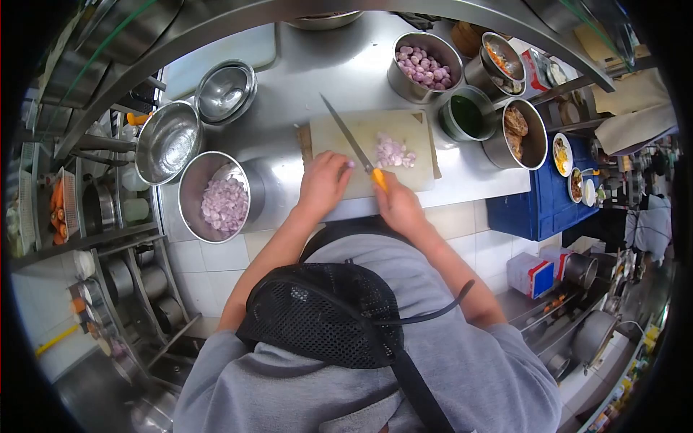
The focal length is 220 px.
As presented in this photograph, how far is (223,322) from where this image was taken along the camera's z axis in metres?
0.293

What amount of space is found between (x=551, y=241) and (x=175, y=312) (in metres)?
3.221

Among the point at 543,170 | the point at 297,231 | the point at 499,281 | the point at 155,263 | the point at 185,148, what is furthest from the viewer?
the point at 499,281

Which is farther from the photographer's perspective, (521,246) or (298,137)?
(521,246)

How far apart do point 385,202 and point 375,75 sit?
13.68 inches

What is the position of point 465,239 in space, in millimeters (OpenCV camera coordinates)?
(845, 196, 1428)

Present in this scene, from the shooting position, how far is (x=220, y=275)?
1.323 meters

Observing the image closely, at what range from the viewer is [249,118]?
0.515 meters

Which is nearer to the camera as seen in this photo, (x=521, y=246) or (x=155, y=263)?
(x=155, y=263)

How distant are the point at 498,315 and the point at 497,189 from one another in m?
0.408

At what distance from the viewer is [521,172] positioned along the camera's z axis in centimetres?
55.0

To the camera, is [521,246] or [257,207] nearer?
[257,207]

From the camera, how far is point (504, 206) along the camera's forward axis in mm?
1156

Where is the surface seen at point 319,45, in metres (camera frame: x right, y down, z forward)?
(-0.079, -0.463, 0.494)

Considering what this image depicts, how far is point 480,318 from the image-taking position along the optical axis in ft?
1.070

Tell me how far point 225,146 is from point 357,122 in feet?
1.154

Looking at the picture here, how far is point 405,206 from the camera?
42.6cm

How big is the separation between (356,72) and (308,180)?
32.8 centimetres

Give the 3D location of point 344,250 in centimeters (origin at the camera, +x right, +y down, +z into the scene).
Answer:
(-0.4, 6.5, 37.3)

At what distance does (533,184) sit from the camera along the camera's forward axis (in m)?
0.890

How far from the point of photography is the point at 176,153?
0.452 metres

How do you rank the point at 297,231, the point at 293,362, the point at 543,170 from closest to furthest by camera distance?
the point at 293,362 → the point at 297,231 → the point at 543,170

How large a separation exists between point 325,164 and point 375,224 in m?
0.248
